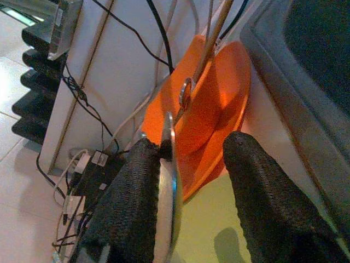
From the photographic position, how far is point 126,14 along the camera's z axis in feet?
1.193

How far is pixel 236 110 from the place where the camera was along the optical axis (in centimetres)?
23.0

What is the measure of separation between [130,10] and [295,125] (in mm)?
324

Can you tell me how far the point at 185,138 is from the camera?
0.759 ft

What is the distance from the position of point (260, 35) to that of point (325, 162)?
0.663 feet

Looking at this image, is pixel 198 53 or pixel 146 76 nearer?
pixel 198 53

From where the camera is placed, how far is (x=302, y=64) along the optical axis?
0.192m

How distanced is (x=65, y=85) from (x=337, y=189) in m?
0.486

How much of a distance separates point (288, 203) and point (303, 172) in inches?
3.32

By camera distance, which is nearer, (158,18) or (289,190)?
(289,190)

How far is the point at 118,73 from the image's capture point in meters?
0.438

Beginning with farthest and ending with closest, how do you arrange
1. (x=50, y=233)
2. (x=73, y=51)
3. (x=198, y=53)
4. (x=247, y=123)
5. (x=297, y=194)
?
(x=50, y=233) → (x=73, y=51) → (x=198, y=53) → (x=247, y=123) → (x=297, y=194)

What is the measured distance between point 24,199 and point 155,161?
695 mm

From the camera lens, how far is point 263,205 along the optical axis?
66 mm

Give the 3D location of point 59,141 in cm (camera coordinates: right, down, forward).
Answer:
(-31.5, 2.7, 58.8)

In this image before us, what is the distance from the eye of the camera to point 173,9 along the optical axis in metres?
0.357

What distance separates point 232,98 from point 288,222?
0.204 meters

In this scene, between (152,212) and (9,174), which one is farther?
(9,174)

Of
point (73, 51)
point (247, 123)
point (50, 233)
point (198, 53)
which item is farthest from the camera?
point (50, 233)

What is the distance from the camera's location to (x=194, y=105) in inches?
8.11

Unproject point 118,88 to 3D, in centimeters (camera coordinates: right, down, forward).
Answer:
(-12.1, -9.0, 46.2)

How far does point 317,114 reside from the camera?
0.477 feet

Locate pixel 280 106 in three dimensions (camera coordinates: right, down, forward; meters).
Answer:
(0.085, -0.021, 0.180)
